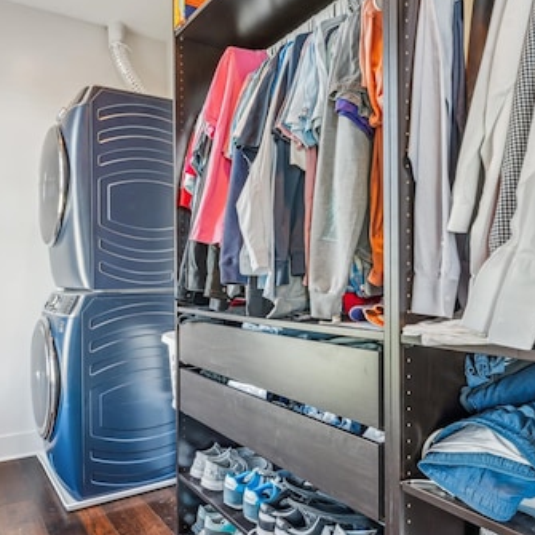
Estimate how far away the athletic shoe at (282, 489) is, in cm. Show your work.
Opposite edges: (244, 517), (311, 485)
True span across the line of sight ≈ 22.0 cm
Apparent span = √((311 - 244)² + (517 - 485)²) = 74 px
Focal length ≈ 460 px
Depth = focal length · true span / apparent span = 460 · 22.0 / 74 = 136.8 cm
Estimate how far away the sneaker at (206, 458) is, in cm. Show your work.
Opposite edges: (217, 443), (190, 476)
True span across the line of sight ≈ 15.3 cm
Apparent span = √((217 - 190)² + (476 - 443)²) = 43 px
Depth = focal length · true span / apparent span = 460 · 15.3 / 43 = 163.7 cm
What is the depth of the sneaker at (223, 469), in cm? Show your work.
Opposite edges: (203, 469), (249, 469)
True span across the line of sight ≈ 15.7 cm
Apparent span = 249 - 203 = 46 px
Depth = focal length · true span / apparent span = 460 · 15.7 / 46 = 157.0 cm
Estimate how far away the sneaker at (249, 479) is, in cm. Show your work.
Opposite edges: (260, 466), (227, 506)
True span across the line of sight ≈ 16.3 cm
Apparent span = √((260 - 227)² + (506 - 466)²) = 52 px
Depth = focal length · true span / apparent span = 460 · 16.3 / 52 = 144.2 cm
